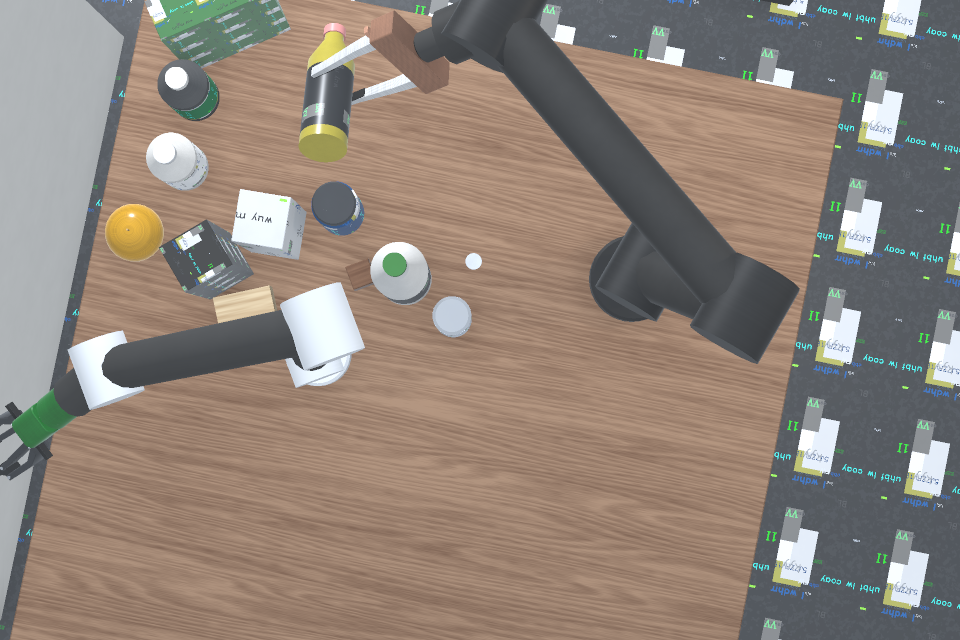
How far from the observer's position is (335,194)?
2.133 metres

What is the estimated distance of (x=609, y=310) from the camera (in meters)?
2.231

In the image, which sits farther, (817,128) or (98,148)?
(98,148)

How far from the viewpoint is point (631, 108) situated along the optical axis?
2.276 m

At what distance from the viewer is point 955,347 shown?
3.029m

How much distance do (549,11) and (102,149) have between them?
0.910 m

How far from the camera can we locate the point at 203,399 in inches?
88.98

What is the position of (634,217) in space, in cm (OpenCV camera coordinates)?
(18.7, -12.4, 189.0)

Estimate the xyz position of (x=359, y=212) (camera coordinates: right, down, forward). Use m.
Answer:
(-0.168, -0.150, 2.184)

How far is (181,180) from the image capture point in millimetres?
2173

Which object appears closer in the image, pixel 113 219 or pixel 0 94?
pixel 113 219

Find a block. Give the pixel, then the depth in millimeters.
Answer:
(245,304), 2232 millimeters

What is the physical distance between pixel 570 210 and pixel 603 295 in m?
0.138

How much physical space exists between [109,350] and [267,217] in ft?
1.028

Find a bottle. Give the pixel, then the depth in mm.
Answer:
(401, 273), 1965 mm

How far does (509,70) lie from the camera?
191.4 centimetres

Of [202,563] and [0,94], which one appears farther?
[0,94]

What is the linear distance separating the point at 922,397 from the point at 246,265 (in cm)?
144.9

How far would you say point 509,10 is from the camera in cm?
189.5
